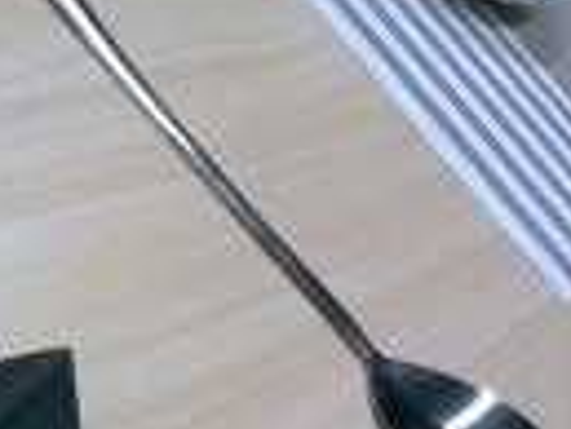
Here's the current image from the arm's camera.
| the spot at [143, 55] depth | 28.1 centimeters |
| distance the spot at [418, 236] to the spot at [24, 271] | 13.6 centimeters |
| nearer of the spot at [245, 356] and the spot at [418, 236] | the spot at [245, 356] |
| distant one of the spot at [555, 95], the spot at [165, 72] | the spot at [555, 95] |
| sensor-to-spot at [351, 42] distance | 36.3 centimeters |
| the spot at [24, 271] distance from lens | 20.5 centimeters |
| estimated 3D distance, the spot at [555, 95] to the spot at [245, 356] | 28.4 centimeters |
